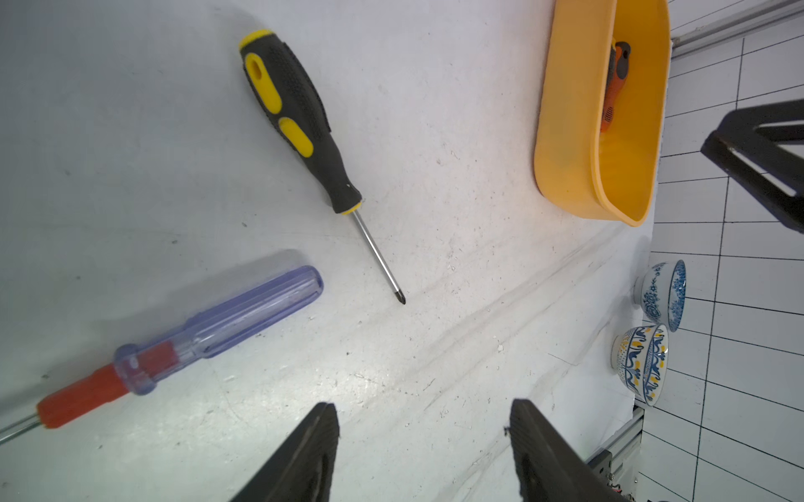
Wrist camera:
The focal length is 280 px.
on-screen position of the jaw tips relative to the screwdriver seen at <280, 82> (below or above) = below
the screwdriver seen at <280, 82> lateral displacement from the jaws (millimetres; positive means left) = 58
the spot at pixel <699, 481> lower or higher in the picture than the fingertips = lower
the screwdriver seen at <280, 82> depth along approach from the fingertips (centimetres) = 8
